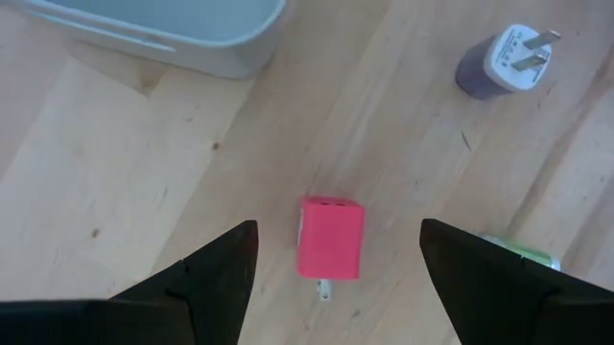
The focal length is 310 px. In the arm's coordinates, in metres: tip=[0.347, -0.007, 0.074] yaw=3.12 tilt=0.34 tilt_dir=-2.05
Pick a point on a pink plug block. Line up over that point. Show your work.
Pink plug block: pixel (331, 238)
Going straight down, the gripper lands at: (314, 208)
Gap right in the picture ≈ 0.008 m
Gap up in the picture ≈ -0.015 m
Picture right, in the arm's axes = (cos(yaw), sin(yaw)) = (cos(3.12), sin(3.12)) = (-1.000, 0.022)
Picture up, in the arm's axes = (-sin(yaw), cos(yaw)) = (-0.022, -1.000)
Move = gap right × picture right + gap up × picture up = 0.008 × (-1.000, 0.022) + (-0.015) × (-0.022, -1.000) = (-0.008, 0.015) m
New position = tip + move = (0.347, -0.007) + (-0.008, 0.015) = (0.339, 0.008) m
Distance to move = √((-0.008)² + 0.015²) = 0.017 m
Lined up before the move (within 0.02 m)? 0.017 < 0.02, so yes
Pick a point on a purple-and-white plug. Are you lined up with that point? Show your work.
Purple-and-white plug: pixel (504, 61)
Going straight down, the gripper lands at: (314, 208)
Gap right in the picture ≈ 0.097 m
Gap up in the picture ≈ 0.076 m
Picture right, in the arm's axes = (cos(yaw), sin(yaw)) = (cos(3.12), sin(3.12)) = (-1.000, 0.022)
Picture up, in the arm's axes = (-sin(yaw), cos(yaw)) = (-0.022, -1.000)
Move = gap right × picture right + gap up × picture up = 0.097 × (-1.000, 0.022) + 0.076 × (-0.022, -1.000) = (-0.099, -0.074) m
New position = tip + move = (0.347, -0.007) + (-0.099, -0.074) = (0.248, -0.081) m
Distance to move = √((-0.099)² + (-0.074)²) = 0.124 m
Lined up (within 0.02 m)? 0.124 ≥ 0.02, so no
